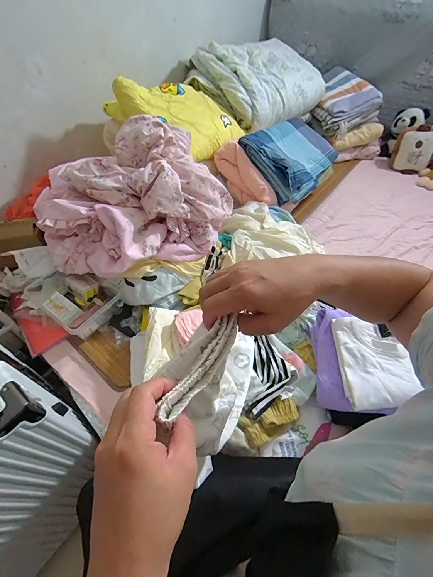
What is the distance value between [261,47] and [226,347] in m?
1.450

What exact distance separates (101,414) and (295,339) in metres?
0.516

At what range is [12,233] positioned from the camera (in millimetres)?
747

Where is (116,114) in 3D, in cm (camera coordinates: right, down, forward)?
(-33.5, -58.1, 85.3)

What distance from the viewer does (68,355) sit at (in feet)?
2.260

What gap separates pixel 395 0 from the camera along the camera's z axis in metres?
1.171

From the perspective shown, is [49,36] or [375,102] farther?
[375,102]

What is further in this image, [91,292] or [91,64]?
[91,64]

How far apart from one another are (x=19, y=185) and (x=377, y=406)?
1.236 m

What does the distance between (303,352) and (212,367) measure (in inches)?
19.96

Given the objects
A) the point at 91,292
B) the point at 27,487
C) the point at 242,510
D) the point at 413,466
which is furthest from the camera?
the point at 91,292

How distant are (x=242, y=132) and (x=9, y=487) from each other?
4.004ft

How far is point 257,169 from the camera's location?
89.0cm

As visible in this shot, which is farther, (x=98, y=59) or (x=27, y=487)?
(x=98, y=59)

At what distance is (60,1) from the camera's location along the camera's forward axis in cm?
79.3

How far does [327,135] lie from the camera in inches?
50.40

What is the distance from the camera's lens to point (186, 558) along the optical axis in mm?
350

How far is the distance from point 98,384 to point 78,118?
3.214 ft

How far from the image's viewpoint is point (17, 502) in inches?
18.23

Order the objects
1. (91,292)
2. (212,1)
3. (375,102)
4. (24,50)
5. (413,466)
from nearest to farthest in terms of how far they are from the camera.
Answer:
1. (413,466)
2. (91,292)
3. (24,50)
4. (375,102)
5. (212,1)

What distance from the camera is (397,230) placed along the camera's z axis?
1.052 meters

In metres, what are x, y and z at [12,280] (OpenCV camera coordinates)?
(-0.598, -0.023, 0.748)

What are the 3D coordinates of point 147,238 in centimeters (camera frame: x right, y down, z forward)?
(-16.7, -12.1, 62.3)
